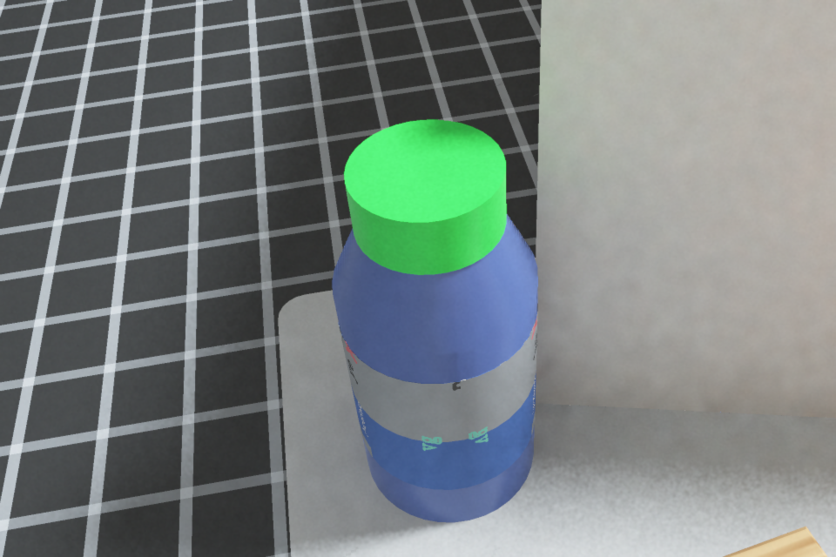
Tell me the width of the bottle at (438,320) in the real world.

Approximately 4.0 centimetres.

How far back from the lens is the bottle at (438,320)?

Approximately 17.1 centimetres.

